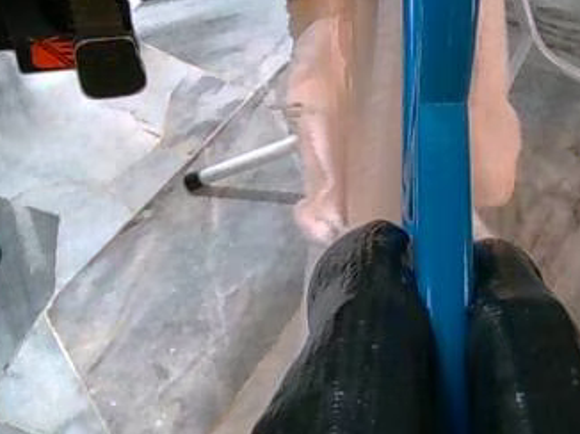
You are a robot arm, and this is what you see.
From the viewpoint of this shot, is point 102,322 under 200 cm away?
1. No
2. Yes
2
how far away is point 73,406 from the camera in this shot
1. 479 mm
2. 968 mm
2
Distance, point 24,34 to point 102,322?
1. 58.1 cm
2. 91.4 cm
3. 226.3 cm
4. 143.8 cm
2
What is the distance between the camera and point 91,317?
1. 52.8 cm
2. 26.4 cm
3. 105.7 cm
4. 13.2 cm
3
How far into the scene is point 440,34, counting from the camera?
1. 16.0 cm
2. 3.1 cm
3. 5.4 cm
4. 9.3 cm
4
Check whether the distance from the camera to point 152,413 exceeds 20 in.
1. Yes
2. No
1
